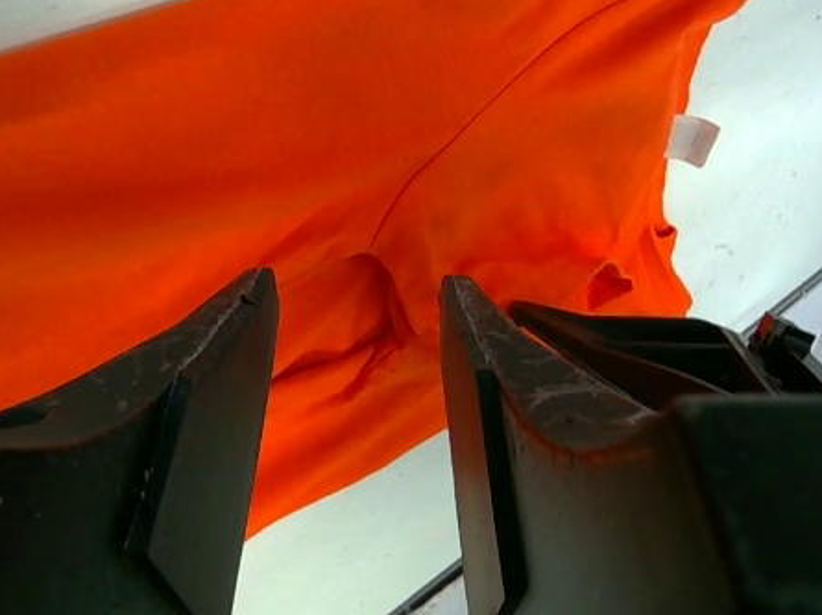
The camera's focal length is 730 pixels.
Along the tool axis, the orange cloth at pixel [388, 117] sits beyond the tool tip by 94 millimeters.
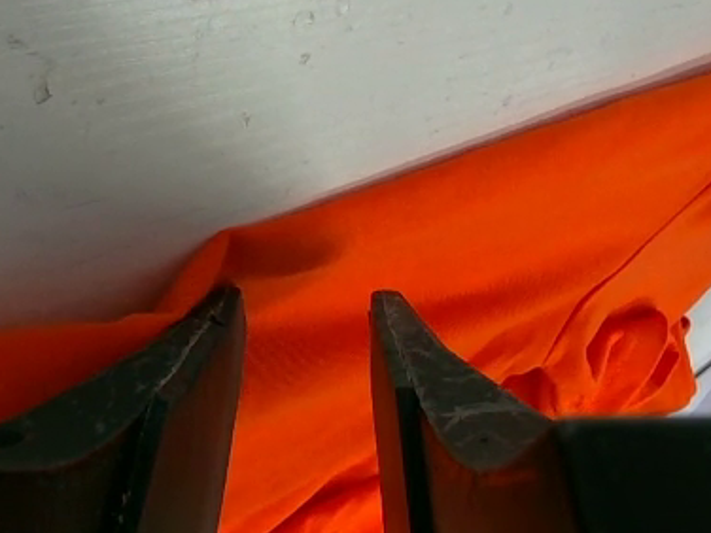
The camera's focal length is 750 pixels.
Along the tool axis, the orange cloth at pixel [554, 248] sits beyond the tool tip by 57 millimeters.
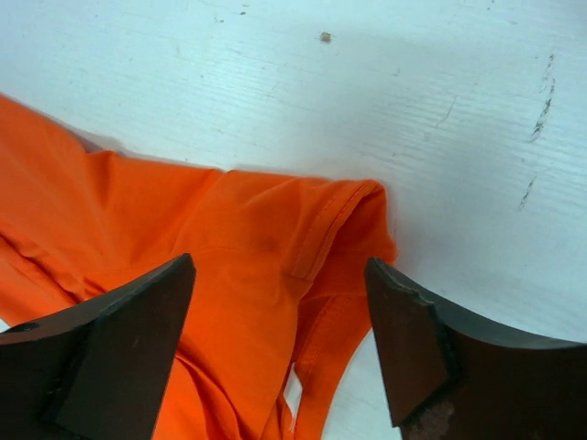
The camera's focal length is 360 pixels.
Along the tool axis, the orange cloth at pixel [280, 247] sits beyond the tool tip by 39 millimeters.
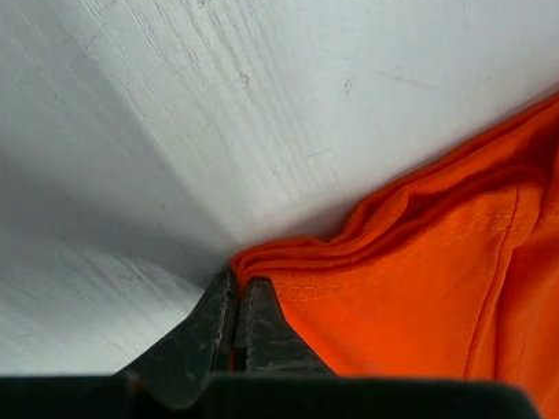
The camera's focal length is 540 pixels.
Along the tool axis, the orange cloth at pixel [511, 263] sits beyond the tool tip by 33 millimeters.
